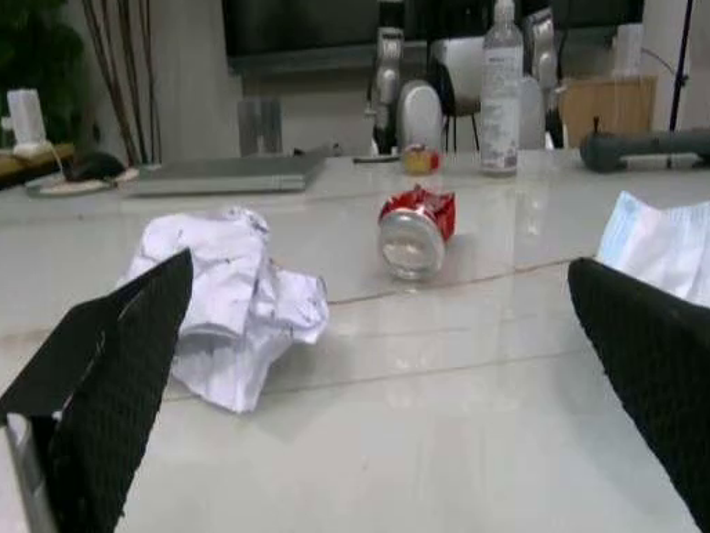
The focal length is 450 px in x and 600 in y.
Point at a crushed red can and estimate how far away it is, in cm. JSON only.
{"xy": [416, 221], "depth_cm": 34.6}
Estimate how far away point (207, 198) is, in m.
0.67
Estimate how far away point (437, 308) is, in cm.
34.0
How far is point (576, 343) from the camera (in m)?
0.29
